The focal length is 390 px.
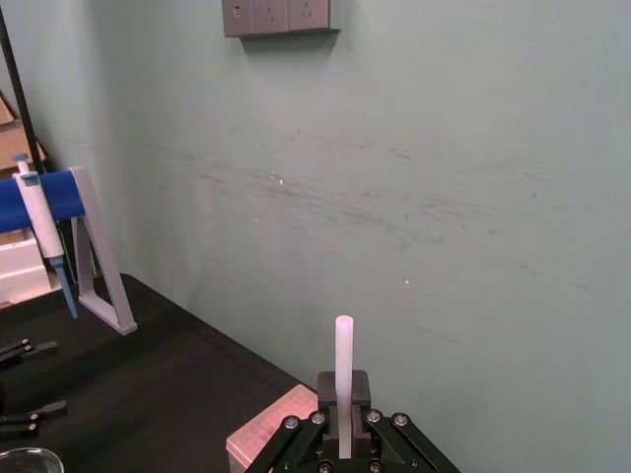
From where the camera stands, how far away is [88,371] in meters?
0.58

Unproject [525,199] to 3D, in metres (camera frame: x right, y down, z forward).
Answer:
(0.300, -0.063, 0.563)

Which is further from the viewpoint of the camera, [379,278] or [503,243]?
[379,278]

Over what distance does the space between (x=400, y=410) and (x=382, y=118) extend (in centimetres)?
61.0

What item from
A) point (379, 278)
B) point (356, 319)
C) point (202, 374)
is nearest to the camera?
point (202, 374)

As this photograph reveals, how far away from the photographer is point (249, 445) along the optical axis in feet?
1.33

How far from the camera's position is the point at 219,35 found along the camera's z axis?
84.6 cm

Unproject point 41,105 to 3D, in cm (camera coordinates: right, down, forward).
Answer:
(-115.0, -56.8, 159.4)

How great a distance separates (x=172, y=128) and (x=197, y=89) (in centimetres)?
17.0

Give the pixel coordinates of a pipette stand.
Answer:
(94, 250)

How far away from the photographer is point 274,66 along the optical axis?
77.7cm

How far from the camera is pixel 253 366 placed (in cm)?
60.1

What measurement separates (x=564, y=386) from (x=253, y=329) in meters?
0.76

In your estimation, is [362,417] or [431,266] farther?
[431,266]

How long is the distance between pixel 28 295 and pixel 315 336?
1313mm

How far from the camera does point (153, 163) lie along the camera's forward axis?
1.18 meters

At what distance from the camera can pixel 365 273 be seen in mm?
790

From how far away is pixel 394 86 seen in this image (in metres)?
0.64
